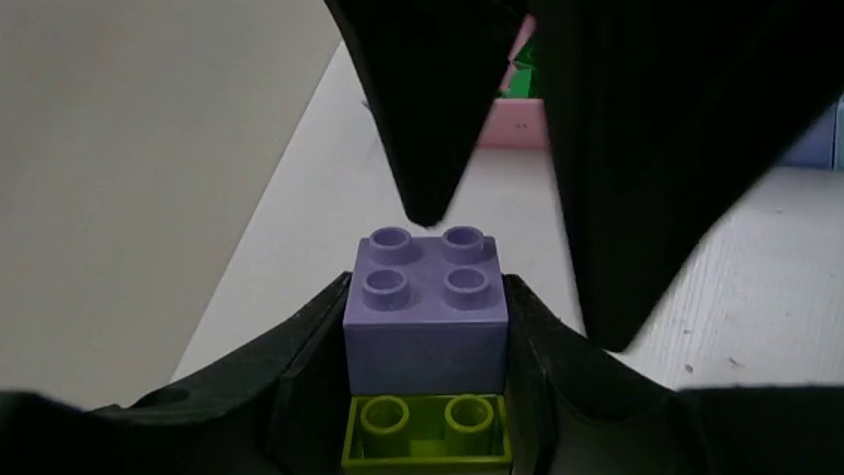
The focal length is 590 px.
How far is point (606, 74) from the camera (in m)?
0.095
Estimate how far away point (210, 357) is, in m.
0.597
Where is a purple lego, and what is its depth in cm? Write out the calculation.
Position in the image: (425, 312)
Edges: (344, 311), (506, 309)
Span in pixels = sqrt((506 - 344)^2 + (311 - 309)^2) = 162 px
Real span: about 3.2 cm
Distance from the camera = focal length * real span / span in pixels = 590 * 3.2 / 162 = 11.7 cm
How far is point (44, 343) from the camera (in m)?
0.505
